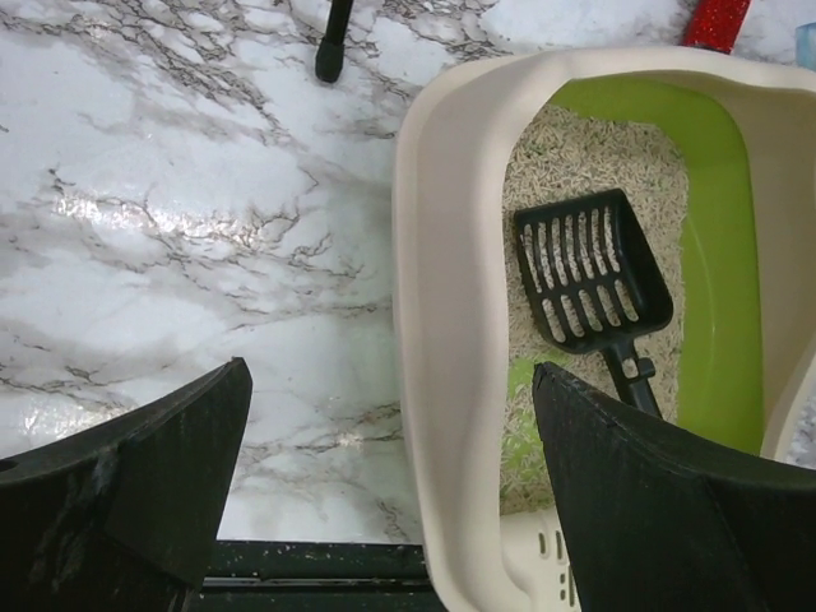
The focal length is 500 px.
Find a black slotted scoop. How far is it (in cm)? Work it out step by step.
Pixel: (596, 290)
Opposite edges: (538, 329), (667, 288)
Span in the image = sqrt((667 - 538)**2 + (329 - 288)**2) = 135 px
Actual span ~ 9.9 cm
Distance from the camera = focal length * actual span / span in the image = 500 * 9.9 / 135 = 36.7 cm
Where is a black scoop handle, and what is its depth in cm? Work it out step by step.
Pixel: (633, 389)
Opposite edges: (616, 389), (652, 375)
Span in the image = sqrt((652 - 616)**2 + (389 - 375)**2) = 39 px
Actual span ~ 2.7 cm
Distance from the camera = focal length * actual span / span in the image = 500 * 2.7 / 39 = 34.6 cm
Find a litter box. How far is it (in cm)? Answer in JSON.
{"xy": [737, 115], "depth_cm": 33.6}
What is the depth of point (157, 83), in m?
0.312
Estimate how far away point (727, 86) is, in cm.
27.7
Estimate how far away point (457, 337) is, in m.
0.252
